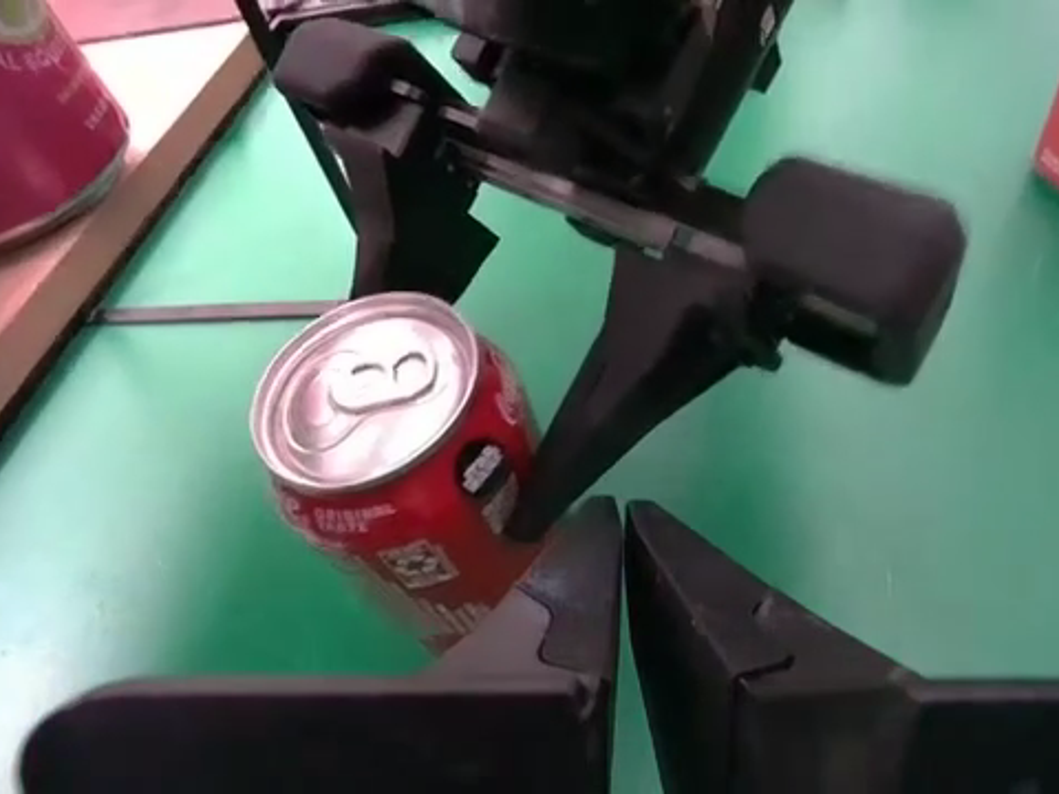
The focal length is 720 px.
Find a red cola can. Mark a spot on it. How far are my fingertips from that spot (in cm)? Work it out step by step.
Where the fingertips would meet: pixel (621, 528), depth ≈ 11.0 cm
Red cola can: pixel (396, 433), depth ≈ 15.2 cm
Forward = object depth - fingertip depth = 15.2 - 11.0 = 4.2 cm
Right of the fingertips ≈ -4.4 cm
Down from the fingertips ≈ -1.3 cm
Total distance = √(forward² + right² + down²) = √(4.2² + (-4.4)² + (-1.3)²) = 6.2 cm
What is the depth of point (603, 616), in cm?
6.8
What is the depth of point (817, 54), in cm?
42.9
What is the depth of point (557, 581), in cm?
7.6
